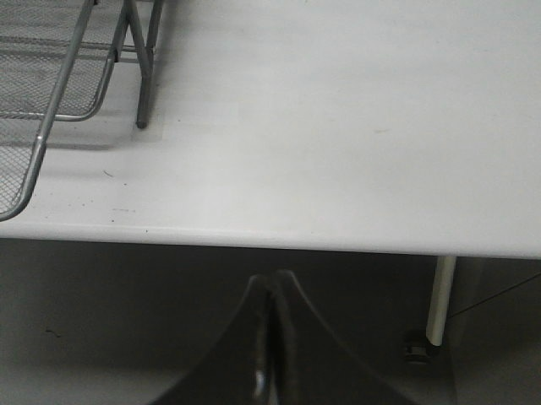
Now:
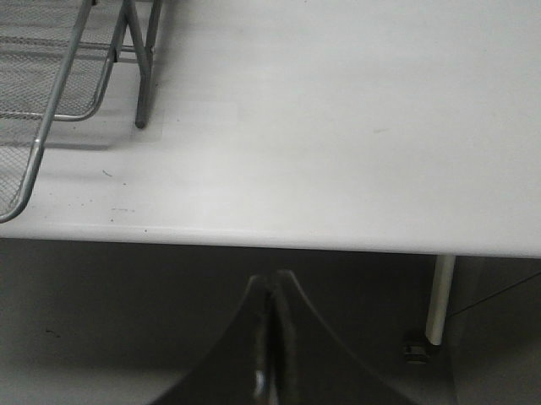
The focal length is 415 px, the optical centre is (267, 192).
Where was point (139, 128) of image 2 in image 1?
[140, 128]
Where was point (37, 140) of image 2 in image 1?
[38, 140]
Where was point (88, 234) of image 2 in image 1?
[88, 235]
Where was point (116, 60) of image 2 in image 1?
[117, 60]
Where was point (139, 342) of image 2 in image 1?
[139, 342]
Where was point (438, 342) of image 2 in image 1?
[438, 343]
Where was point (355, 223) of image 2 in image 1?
[356, 223]
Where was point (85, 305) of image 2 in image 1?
[85, 305]
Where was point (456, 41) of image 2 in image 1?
[457, 42]
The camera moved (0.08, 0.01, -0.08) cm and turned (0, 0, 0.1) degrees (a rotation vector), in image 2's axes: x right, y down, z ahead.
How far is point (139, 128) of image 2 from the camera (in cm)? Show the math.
Same point in image 1: (140, 128)
Lens distortion: small
With the camera's turn undone = (140, 128) rotated by (0, 0, -0.1) degrees = (140, 128)
Disparity in x = 140 - 139 = 1 px, too small to triangulate
Depth by eye ≈ 41.7 cm
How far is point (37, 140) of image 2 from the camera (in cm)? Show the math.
Same point in image 1: (38, 140)
Lens distortion: small
With the camera's turn undone = (38, 140) rotated by (0, 0, -0.1) degrees = (38, 140)
Disparity in x = 38 - 37 = 1 px, too small to triangulate
Depth by eye ≈ 26.9 cm
